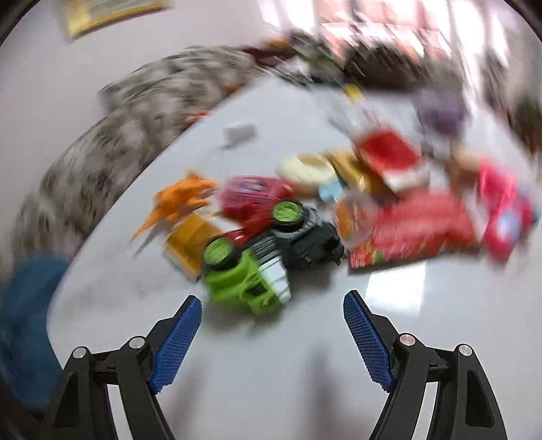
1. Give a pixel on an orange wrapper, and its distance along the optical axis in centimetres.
(188, 244), 19.9 centimeters
